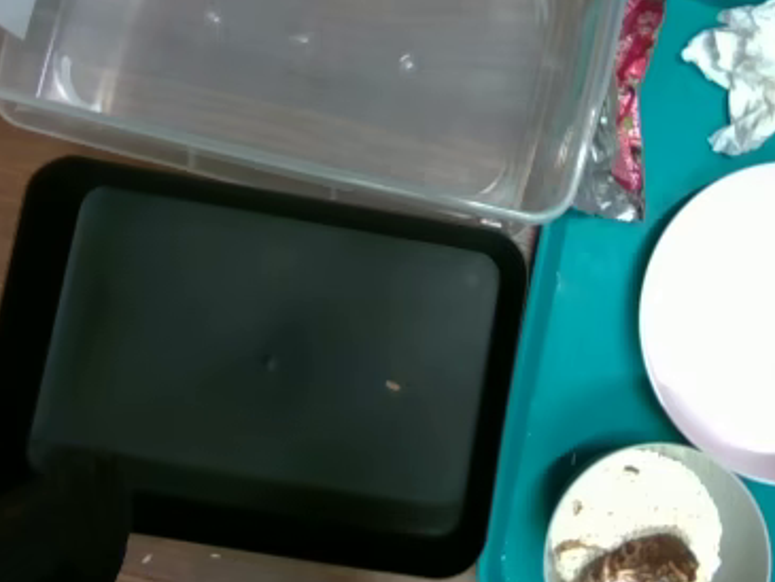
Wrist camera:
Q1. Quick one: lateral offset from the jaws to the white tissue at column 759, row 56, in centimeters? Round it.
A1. 17 centimeters right, more or less.

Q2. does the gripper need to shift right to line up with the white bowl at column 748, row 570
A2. yep

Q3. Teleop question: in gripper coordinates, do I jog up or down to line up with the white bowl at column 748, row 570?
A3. The gripper should go down.

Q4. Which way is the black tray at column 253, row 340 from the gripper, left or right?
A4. Looks like left.

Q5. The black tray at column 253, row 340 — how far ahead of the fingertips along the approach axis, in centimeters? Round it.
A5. Close to 26 centimeters.

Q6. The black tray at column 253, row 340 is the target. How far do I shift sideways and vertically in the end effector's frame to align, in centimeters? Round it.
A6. You'd move 12 centimeters left and 15 centimeters down.

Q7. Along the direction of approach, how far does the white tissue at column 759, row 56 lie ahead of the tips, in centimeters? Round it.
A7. The white tissue at column 759, row 56: 34 centimeters.

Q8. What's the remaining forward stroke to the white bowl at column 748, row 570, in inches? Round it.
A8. 7 inches.

